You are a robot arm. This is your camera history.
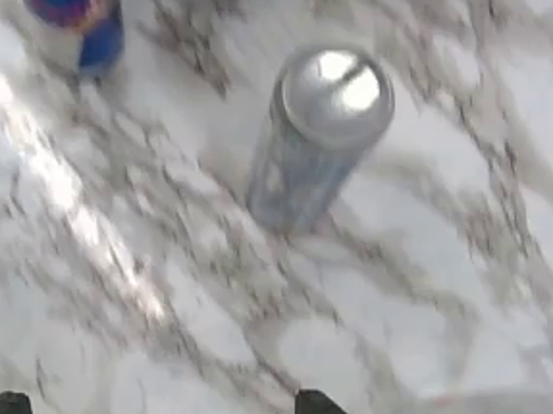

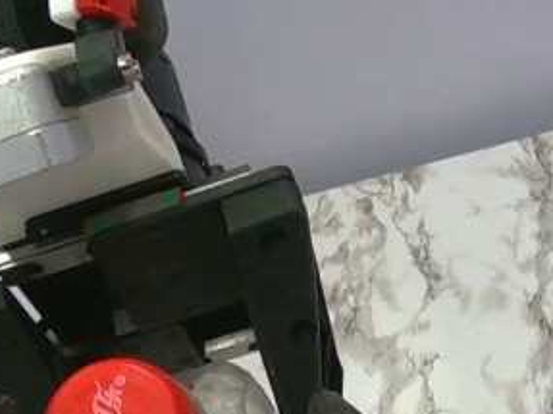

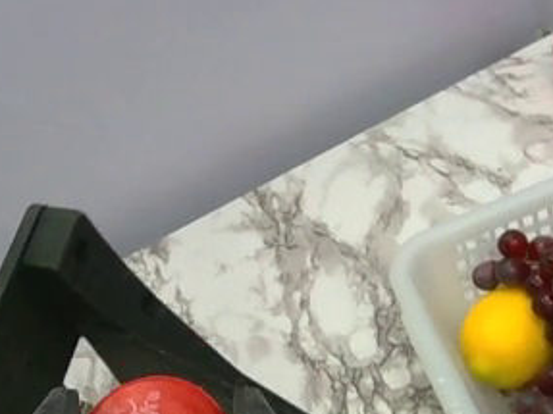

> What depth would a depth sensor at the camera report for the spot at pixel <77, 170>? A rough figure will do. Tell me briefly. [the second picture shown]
204 millimeters, roughly.
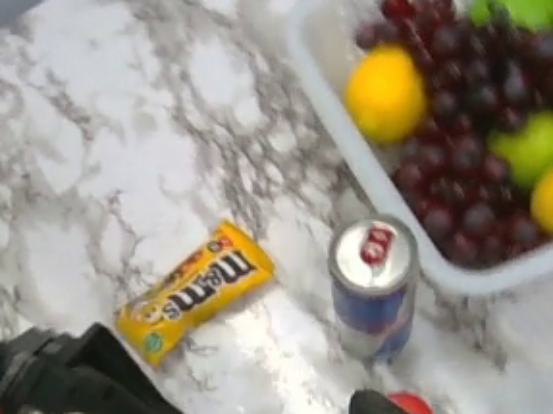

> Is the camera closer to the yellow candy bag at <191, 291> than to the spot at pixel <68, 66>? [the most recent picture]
Yes
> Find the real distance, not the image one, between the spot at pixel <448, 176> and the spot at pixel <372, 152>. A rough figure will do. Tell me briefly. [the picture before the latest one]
roughly 90 millimeters
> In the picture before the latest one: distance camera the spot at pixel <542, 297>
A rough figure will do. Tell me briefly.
Somewhere near 508 millimeters.
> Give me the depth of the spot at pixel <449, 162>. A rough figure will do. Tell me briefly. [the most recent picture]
Around 538 millimeters.
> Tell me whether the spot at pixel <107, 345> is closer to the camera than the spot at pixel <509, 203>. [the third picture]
Yes
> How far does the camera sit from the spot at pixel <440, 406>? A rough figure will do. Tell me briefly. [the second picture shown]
Approximately 576 millimeters.
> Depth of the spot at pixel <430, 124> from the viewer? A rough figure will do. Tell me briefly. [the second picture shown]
The spot at pixel <430, 124> sits about 817 millimeters away.
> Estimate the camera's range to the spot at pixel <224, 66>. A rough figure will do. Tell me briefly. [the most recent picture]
Estimated at 700 millimeters.
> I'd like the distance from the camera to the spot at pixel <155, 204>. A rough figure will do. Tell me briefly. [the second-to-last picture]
Somewhere near 830 millimeters.
